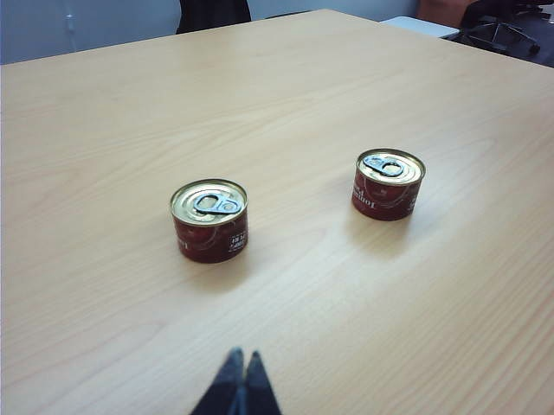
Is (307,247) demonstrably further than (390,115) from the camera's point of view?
No

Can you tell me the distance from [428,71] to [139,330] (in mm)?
578

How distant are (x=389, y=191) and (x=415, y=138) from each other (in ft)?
0.539

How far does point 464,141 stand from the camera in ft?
1.462

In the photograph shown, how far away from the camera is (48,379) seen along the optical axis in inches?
8.68

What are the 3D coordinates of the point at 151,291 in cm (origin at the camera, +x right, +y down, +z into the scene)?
(-9.1, 5.7, 27.0)

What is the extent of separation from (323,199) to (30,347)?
0.241 metres

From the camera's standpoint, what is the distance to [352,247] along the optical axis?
0.307 metres

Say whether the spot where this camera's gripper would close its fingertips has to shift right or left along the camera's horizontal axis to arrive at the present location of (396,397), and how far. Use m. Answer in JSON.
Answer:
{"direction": "right", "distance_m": 0.070}

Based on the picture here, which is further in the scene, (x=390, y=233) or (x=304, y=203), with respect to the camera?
(x=304, y=203)

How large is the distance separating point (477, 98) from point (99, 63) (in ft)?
1.874

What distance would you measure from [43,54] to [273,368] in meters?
2.104

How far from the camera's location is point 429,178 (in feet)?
1.261

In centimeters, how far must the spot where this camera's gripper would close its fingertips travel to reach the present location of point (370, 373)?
15.4

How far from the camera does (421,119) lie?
0.487 metres

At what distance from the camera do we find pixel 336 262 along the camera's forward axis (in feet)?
0.964

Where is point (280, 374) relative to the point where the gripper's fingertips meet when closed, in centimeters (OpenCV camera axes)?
(0.7, 5.7, 12.9)

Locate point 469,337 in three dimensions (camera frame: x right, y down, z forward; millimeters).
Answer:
(115, 80, 245)

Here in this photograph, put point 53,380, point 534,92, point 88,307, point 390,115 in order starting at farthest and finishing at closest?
point 534,92 → point 390,115 → point 88,307 → point 53,380

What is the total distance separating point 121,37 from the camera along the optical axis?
1.989 meters

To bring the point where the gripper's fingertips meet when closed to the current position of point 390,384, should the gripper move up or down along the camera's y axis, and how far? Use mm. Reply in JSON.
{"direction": "down", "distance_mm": 60}

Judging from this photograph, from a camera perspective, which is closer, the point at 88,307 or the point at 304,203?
the point at 88,307

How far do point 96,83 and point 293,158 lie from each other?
1.123ft

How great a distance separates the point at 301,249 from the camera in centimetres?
30.4

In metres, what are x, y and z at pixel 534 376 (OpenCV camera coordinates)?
(0.143, 0.096, 0.225)

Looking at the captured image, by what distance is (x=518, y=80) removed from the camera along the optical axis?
23.67 inches

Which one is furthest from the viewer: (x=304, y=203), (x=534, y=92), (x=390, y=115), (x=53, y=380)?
(x=534, y=92)
